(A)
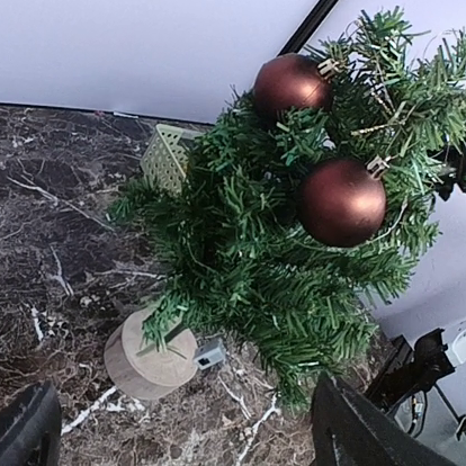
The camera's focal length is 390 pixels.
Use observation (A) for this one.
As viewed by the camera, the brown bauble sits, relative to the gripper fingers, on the right.
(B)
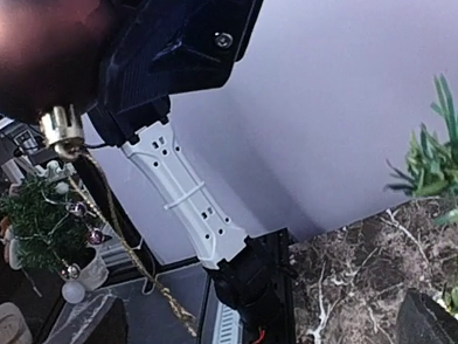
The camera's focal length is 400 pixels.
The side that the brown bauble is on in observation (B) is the left.
